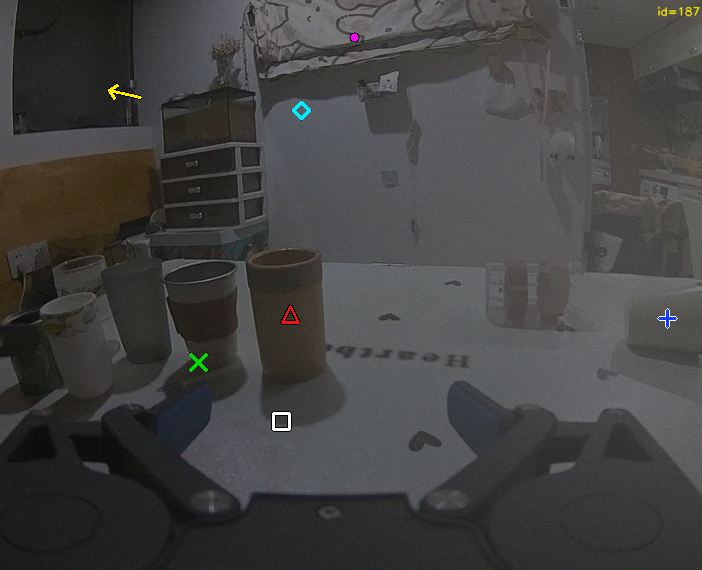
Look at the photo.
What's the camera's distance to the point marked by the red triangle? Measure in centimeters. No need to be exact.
~36cm
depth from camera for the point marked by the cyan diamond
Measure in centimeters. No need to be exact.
~133cm
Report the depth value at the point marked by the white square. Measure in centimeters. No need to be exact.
~33cm
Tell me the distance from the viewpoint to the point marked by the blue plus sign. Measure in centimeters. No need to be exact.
~34cm
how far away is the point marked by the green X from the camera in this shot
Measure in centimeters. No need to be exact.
~42cm
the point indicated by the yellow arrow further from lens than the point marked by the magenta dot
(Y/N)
Y
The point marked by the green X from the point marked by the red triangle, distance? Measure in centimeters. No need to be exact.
~14cm
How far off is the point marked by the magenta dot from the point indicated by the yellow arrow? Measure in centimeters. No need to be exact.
~107cm
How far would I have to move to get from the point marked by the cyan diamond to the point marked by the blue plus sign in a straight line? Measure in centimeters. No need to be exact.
~130cm
